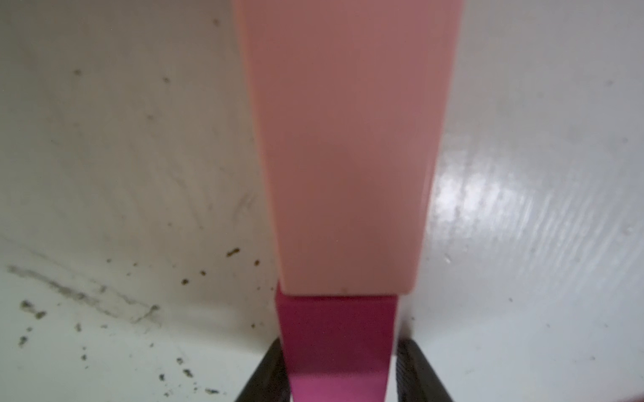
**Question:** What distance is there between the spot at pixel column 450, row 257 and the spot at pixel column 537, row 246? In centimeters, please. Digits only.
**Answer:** 2.3

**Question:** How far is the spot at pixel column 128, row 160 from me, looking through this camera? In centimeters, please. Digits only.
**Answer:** 6.5

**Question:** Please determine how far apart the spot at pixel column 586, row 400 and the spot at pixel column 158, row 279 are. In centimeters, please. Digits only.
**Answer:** 16.9

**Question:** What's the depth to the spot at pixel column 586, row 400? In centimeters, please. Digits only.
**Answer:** 11.0

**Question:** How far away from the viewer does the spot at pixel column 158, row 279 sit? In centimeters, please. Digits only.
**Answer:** 8.4

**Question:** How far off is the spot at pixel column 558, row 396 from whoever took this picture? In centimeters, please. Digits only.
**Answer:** 10.9

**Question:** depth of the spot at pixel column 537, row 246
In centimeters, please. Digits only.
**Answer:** 7.0

